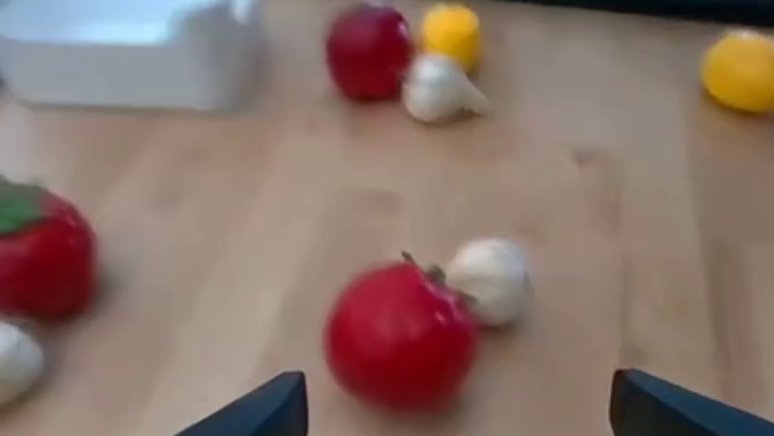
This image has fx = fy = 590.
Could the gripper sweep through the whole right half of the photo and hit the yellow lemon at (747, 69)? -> Yes.
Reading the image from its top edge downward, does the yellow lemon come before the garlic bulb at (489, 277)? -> Yes.
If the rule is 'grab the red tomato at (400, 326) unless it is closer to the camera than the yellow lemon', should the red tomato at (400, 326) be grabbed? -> No.
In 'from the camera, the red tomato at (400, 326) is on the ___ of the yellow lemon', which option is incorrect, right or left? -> Right.
